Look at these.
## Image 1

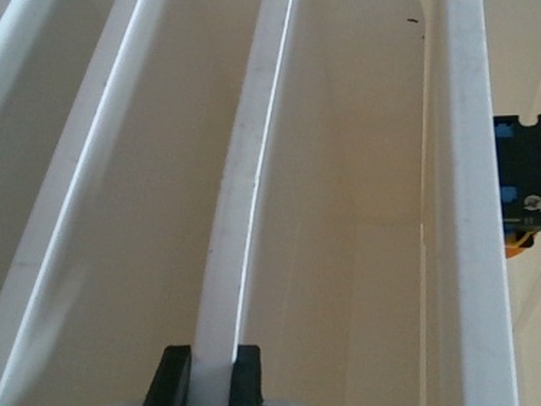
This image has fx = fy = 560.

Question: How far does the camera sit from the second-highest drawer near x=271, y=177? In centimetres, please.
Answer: 18.9

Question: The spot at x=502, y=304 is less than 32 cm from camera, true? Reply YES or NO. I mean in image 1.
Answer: YES

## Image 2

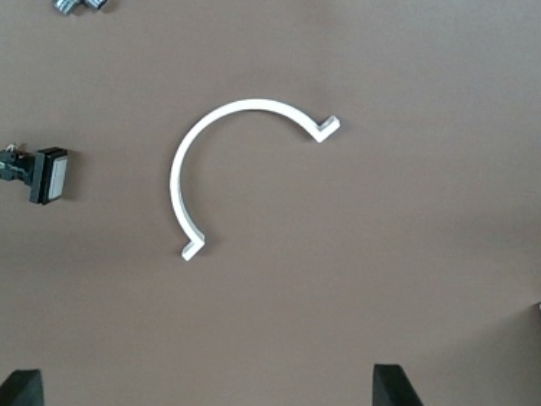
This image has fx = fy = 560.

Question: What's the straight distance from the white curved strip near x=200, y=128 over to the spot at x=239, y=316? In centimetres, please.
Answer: 20.0

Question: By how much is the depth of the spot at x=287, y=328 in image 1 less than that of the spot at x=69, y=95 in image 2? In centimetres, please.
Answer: 29.7

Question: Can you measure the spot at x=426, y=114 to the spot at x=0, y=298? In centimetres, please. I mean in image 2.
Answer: 46.6

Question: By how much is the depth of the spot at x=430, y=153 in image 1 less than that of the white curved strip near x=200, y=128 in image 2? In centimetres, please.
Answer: 30.9

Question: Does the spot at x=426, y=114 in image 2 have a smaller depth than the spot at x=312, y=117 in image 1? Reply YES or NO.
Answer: NO

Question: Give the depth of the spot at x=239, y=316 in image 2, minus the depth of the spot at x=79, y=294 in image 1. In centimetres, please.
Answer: 39.4

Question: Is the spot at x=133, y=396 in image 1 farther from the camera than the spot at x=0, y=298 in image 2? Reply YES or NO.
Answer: NO

